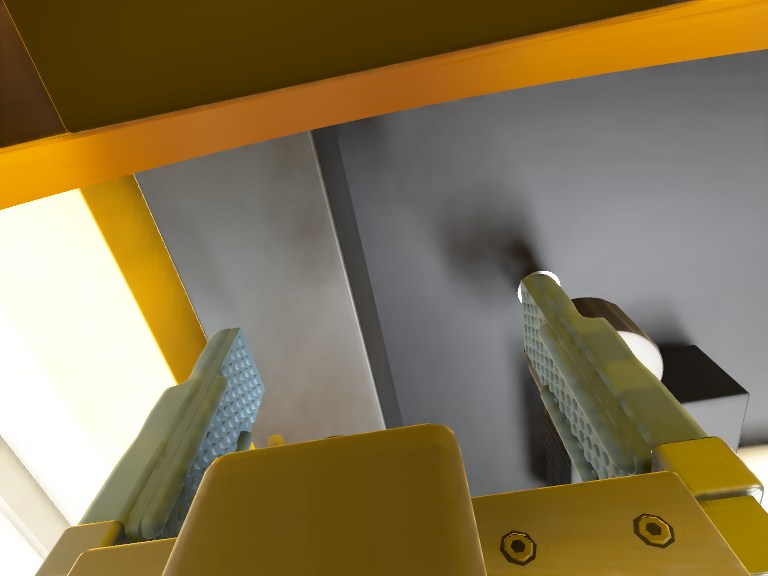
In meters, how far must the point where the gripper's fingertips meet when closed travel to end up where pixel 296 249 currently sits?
0.054

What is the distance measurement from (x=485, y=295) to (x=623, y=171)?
10.1cm

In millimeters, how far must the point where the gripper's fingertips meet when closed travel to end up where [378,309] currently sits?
123

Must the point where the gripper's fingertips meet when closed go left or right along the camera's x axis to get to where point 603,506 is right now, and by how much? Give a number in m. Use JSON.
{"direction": "right", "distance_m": 0.031}

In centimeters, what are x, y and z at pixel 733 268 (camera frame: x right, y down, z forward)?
(21.1, -1.2, 27.1)

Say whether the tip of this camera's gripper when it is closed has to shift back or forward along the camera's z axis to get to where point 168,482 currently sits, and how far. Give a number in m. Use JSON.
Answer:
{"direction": "back", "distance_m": 0.060}

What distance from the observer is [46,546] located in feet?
5.247

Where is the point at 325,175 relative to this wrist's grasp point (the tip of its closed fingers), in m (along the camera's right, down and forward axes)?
(-0.023, -0.060, 0.015)

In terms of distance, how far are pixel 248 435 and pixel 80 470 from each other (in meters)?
1.872

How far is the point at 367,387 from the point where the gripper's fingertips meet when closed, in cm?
6.4

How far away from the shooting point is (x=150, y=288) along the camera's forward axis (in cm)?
25.2

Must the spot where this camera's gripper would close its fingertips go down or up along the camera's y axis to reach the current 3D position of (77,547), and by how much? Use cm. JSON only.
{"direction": "down", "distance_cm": 3.1}

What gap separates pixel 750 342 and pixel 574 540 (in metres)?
0.319

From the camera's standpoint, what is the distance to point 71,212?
0.703 ft

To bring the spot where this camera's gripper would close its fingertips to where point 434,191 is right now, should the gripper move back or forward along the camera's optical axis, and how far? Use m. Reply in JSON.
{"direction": "forward", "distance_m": 0.090}

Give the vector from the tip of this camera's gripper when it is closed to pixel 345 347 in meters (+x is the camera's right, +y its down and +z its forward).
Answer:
(-0.018, 0.010, 0.046)

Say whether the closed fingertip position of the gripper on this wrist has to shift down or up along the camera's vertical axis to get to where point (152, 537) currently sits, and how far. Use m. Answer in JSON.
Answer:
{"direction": "down", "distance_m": 0.033}

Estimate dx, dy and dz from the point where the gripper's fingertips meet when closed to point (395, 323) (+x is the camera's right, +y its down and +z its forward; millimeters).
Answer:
(7, 5, 128)

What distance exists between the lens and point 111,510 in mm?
92

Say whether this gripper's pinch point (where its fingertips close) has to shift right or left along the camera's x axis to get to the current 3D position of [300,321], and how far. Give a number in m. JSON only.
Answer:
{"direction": "left", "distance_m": 0.037}
